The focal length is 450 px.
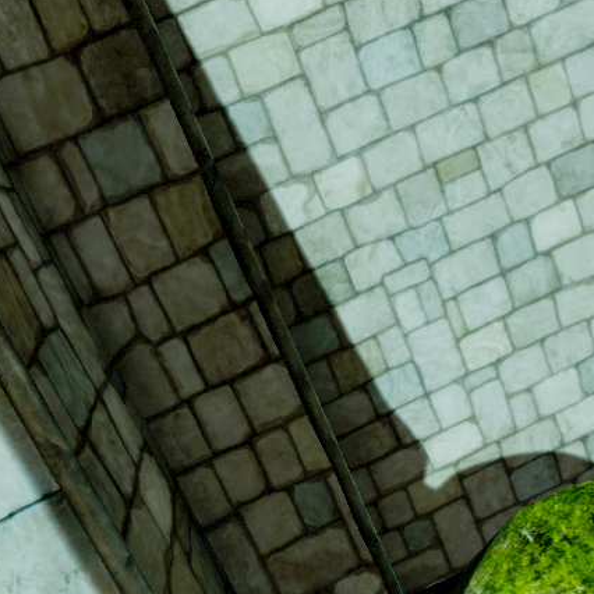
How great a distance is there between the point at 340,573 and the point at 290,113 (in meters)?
3.10

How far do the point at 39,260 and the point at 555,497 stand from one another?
218 centimetres

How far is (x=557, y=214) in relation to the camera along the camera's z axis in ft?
12.3

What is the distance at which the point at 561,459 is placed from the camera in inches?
169

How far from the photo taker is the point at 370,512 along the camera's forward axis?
3.95 m

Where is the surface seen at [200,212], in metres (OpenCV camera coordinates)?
(-0.54, -0.47, 2.39)

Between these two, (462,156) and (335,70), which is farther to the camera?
(462,156)

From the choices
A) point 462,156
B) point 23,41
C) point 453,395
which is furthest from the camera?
point 453,395

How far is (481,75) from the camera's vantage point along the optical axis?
334 centimetres

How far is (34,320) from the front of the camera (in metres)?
1.69

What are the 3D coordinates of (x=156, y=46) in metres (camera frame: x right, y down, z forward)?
(-0.72, -1.29, 2.11)

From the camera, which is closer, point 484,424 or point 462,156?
point 462,156

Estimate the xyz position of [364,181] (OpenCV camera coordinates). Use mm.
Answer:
(478, -859, 3313)

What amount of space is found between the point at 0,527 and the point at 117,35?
2.22m

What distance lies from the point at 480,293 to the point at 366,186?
50.2 inches

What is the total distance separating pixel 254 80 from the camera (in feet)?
9.66

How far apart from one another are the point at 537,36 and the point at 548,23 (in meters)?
0.13

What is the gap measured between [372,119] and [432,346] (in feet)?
5.96

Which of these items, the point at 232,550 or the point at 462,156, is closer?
the point at 232,550

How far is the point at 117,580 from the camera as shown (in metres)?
1.60

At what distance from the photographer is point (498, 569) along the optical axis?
1.38 metres

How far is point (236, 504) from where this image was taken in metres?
2.84

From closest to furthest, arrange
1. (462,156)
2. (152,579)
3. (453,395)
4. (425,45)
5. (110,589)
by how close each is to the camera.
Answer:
(110,589), (152,579), (425,45), (462,156), (453,395)
